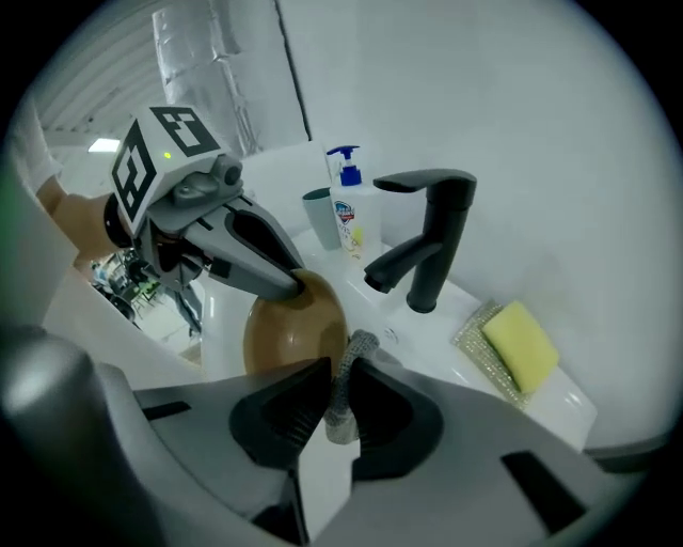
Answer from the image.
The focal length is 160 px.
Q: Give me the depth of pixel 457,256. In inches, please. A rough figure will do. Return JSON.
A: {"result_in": 9}
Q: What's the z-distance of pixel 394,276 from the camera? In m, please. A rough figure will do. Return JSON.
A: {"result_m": 0.12}
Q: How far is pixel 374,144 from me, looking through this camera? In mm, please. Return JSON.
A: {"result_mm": 261}
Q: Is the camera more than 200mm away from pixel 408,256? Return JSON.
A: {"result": false}
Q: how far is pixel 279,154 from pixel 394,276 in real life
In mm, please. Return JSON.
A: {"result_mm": 450}
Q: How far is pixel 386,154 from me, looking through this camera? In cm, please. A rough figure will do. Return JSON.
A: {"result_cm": 25}
